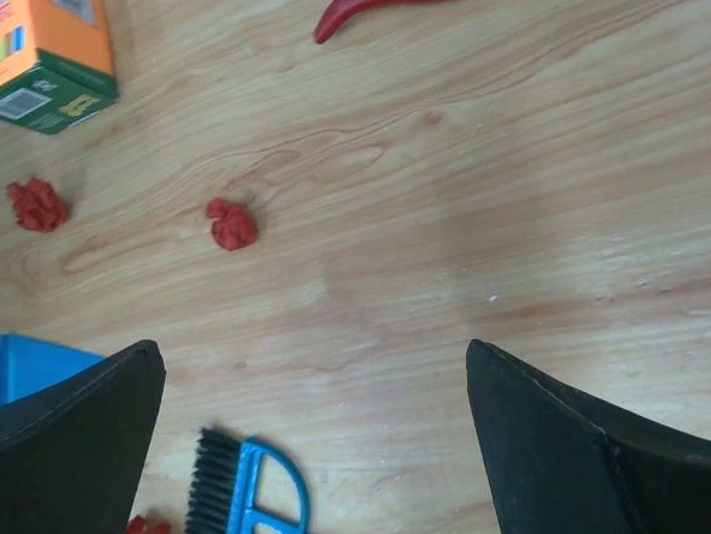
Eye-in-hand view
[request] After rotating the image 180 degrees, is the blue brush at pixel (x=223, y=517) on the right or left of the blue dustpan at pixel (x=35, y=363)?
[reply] Left
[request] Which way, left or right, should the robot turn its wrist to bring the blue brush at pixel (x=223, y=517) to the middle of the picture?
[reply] Left
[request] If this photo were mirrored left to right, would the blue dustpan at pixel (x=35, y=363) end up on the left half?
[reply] No
